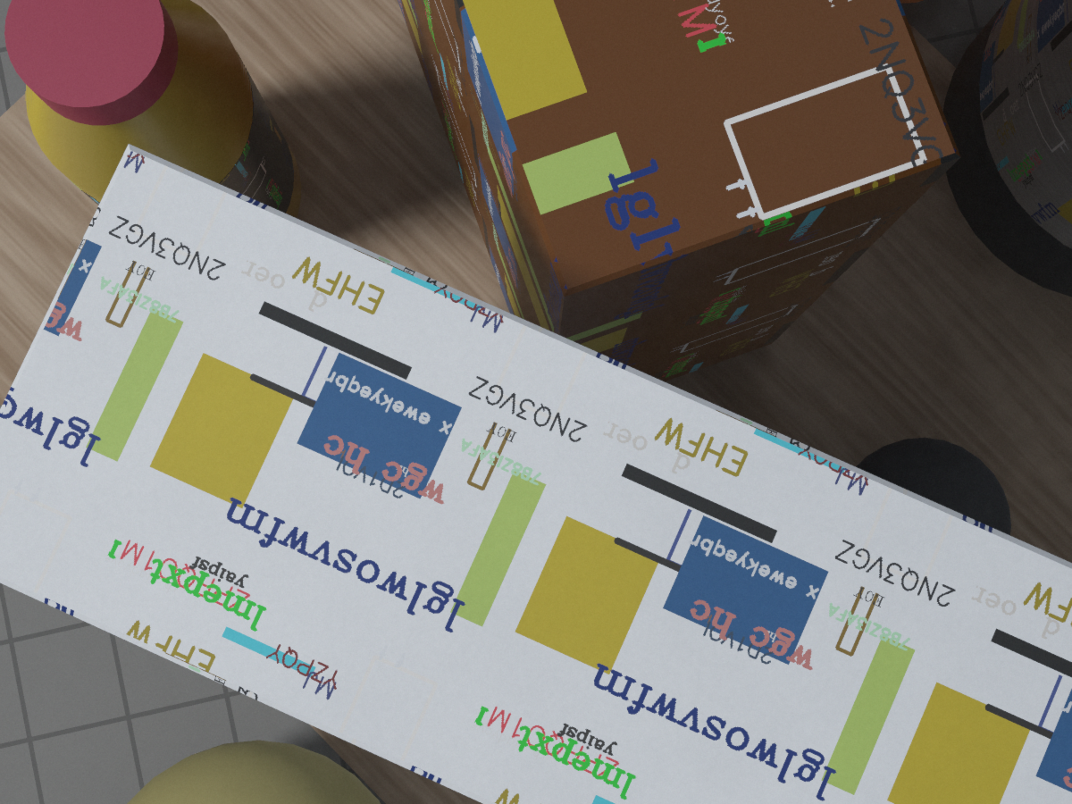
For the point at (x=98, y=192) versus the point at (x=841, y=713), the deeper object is the point at (x=98, y=192).
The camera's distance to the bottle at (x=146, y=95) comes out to 33.0 cm.
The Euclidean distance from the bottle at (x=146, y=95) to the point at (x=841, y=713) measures 18.5 cm.
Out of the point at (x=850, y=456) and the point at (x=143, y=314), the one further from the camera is the point at (x=850, y=456).
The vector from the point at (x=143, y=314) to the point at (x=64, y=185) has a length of 24.7 cm.
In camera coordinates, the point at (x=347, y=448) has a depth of 22.6 cm.
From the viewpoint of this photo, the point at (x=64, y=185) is 45.9 cm away.
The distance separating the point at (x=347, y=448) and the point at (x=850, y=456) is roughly 25.1 cm.
